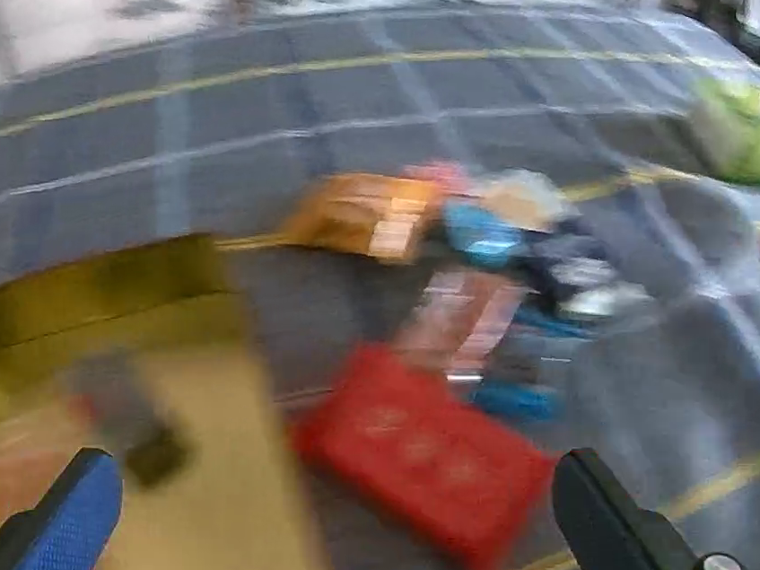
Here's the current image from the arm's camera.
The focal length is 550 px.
- Width across the red toffee box at (x=392, y=433), please. Report lengths in inches.
- 2.3 inches
- What's the range from the camera to the red toffee box at (x=392, y=433) (inches)?
- 9.3 inches
